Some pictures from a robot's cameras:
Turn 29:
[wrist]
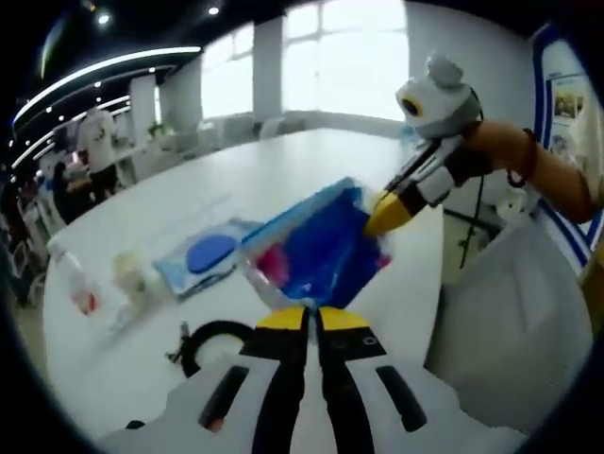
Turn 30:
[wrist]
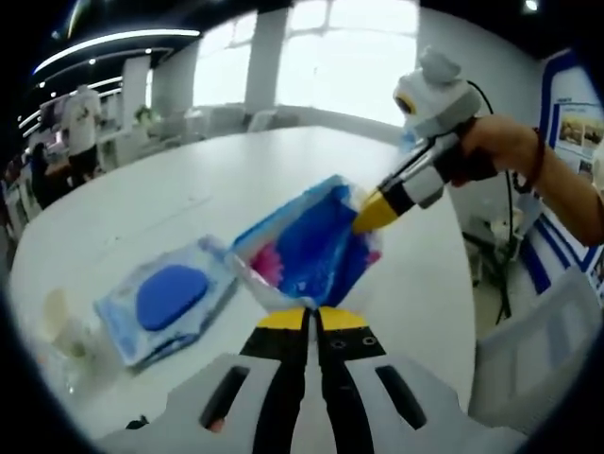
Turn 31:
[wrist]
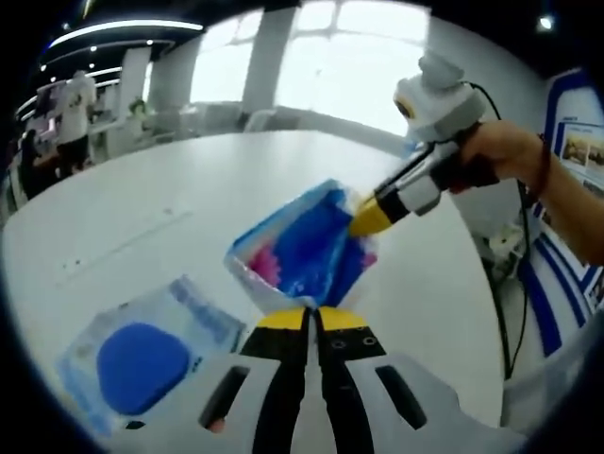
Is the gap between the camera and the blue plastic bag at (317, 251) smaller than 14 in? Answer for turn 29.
Yep.
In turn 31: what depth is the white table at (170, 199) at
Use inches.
12.6
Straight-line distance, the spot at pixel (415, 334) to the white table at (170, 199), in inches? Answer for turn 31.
17.9
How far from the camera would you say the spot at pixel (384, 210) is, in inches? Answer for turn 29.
6.6
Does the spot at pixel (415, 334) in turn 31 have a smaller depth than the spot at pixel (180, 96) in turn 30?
Yep.
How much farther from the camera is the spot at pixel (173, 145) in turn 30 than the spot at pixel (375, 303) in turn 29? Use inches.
59.7
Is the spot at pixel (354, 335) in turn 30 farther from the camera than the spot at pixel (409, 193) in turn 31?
Nope.
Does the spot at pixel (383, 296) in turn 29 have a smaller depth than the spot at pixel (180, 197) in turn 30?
Yep.
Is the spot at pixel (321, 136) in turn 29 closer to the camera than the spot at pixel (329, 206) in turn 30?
Nope.
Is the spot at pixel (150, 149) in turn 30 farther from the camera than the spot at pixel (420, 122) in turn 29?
Yep.
